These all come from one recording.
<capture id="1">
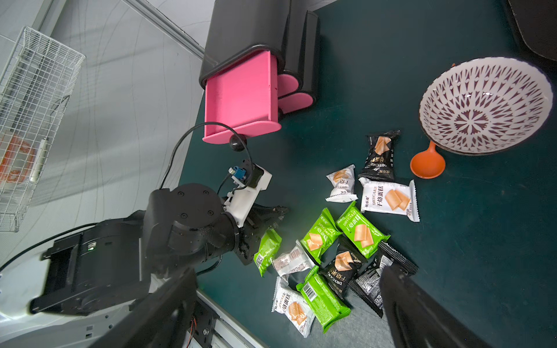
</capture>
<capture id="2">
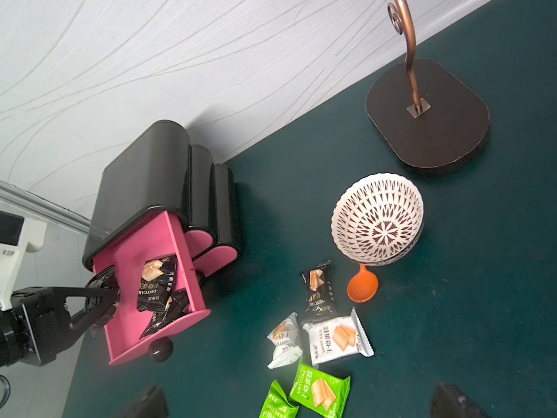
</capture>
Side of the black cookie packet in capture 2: left.
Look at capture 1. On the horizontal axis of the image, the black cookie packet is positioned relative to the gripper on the right.
